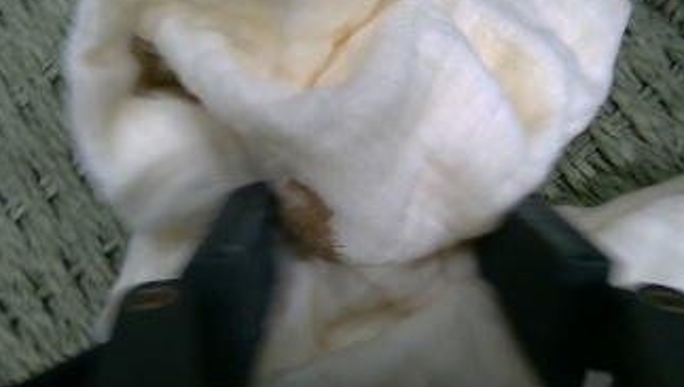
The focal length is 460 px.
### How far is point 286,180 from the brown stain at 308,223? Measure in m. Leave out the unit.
0.010

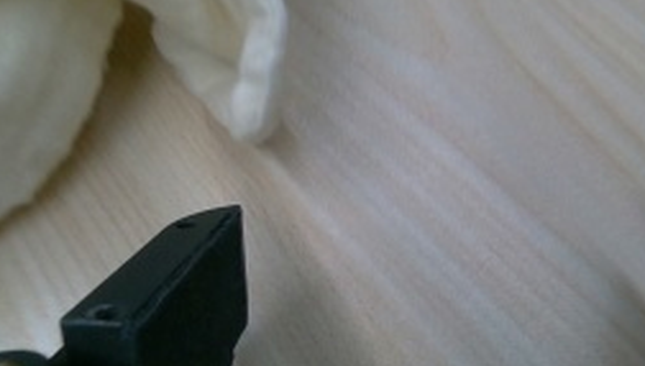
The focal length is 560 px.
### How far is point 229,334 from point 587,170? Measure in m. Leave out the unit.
0.082

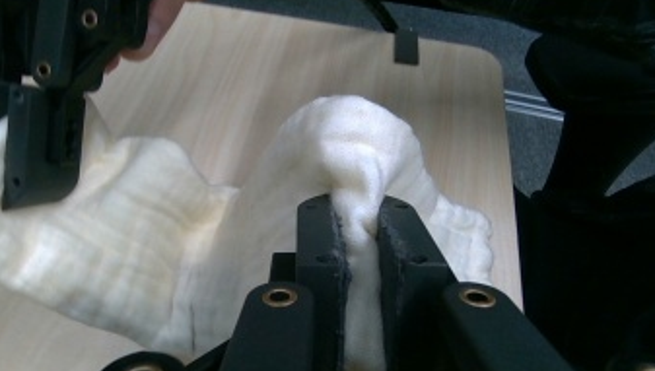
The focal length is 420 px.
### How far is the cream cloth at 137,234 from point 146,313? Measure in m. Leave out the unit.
0.031

